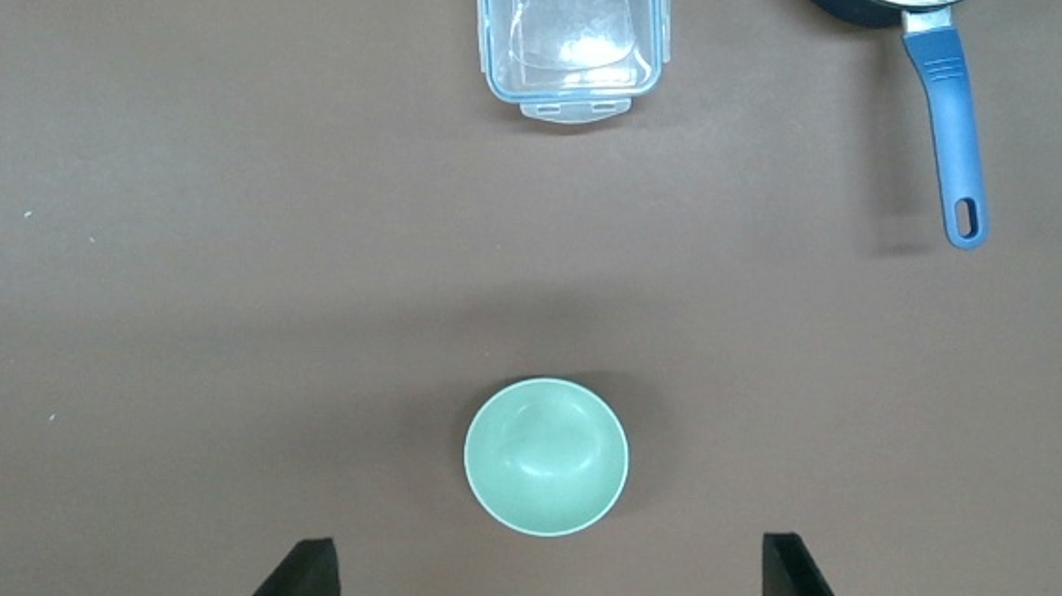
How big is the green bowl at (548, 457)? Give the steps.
Physical size ≈ 13.5 cm
Edges: (465, 457), (628, 457)
Size in pixels = 628 - 465 = 163 px
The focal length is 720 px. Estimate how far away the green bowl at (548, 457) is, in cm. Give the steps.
Distance from the camera = focal length × physical size / size in pixels = 720 × 13.5 / 163 = 59.6 cm
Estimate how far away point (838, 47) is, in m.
0.583
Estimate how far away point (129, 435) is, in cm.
64.7
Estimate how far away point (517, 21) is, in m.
0.541
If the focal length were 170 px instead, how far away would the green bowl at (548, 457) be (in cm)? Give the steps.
Distance from the camera = focal length × physical size / size in pixels = 170 × 13.5 / 163 = 14.1 cm
